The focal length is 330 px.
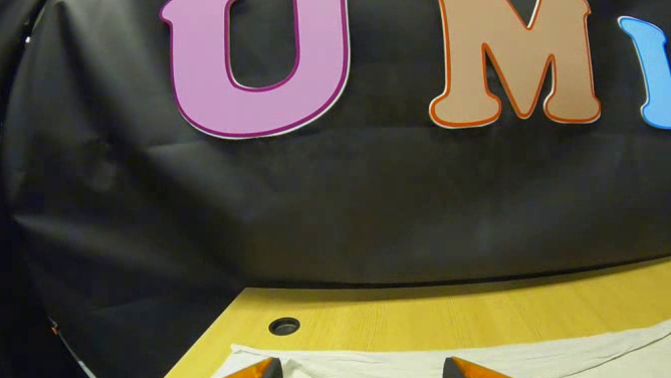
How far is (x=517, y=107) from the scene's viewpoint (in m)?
0.377

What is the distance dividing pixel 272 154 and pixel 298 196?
0.253 feet

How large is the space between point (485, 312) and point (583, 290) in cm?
20.4

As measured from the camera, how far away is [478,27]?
34.4 cm

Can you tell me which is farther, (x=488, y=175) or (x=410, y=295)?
(x=410, y=295)

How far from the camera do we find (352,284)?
527 millimetres

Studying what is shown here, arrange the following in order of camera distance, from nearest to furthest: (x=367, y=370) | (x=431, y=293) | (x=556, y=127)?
(x=367, y=370) → (x=556, y=127) → (x=431, y=293)

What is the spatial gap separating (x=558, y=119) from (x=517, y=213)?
0.177m

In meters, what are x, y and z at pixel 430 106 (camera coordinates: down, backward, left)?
(-0.123, -0.388, -0.119)

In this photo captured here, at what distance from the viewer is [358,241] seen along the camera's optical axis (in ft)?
1.556

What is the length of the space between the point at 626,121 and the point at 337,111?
1.537 ft

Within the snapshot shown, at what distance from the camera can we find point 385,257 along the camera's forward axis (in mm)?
481

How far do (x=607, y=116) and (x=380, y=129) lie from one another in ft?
1.214

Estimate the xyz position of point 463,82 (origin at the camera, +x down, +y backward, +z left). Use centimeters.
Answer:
(-16.0, -37.3, -16.1)

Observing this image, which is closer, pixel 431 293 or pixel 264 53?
pixel 264 53

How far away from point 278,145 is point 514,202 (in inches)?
13.87

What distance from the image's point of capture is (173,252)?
51.4 cm

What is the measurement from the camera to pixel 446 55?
0.361m

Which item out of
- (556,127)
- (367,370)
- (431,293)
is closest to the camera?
(367,370)

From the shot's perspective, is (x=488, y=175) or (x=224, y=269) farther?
(x=224, y=269)

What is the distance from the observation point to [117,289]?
0.488 meters

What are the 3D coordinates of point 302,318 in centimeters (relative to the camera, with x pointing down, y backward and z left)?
(23.7, -48.2, 5.7)

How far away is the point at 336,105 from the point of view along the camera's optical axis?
0.397m
